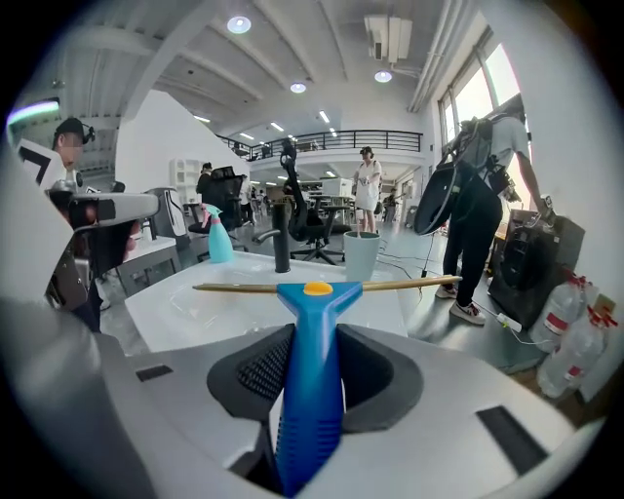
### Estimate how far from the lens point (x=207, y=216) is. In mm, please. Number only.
403

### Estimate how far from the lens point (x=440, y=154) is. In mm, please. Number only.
3440

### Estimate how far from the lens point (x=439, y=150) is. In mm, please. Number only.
3402

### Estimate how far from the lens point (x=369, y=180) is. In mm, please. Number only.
2327

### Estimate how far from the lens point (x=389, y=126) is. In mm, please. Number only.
4429

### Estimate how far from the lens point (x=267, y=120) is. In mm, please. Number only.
5363

